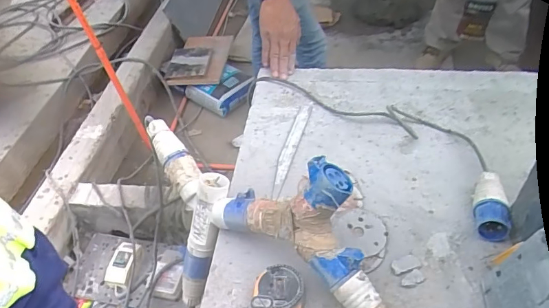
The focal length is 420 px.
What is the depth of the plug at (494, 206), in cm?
63.9
